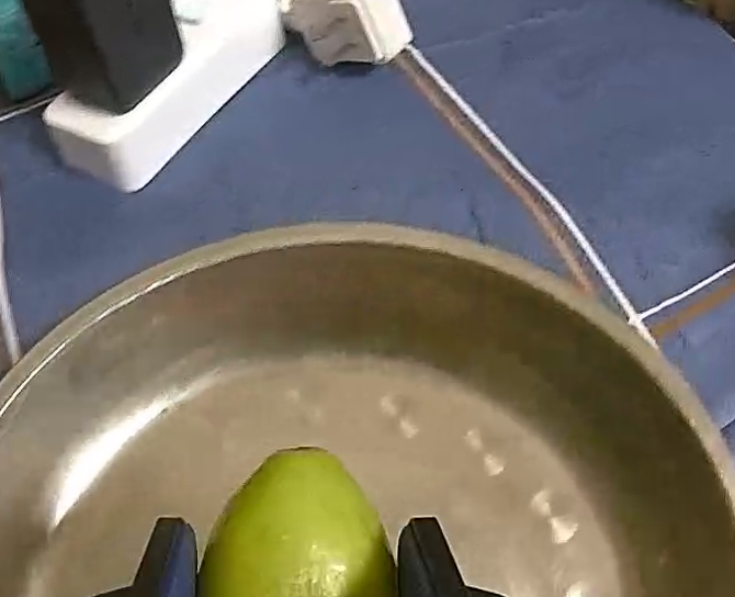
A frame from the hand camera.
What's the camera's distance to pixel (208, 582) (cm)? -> About 11.0 centimetres
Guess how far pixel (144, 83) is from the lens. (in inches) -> About 9.6 inches
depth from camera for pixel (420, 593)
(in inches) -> About 3.9 inches
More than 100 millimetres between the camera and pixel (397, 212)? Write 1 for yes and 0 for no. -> 1
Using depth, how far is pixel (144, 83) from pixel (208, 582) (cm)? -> About 20.0 centimetres
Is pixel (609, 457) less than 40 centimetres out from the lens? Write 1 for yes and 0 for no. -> 1
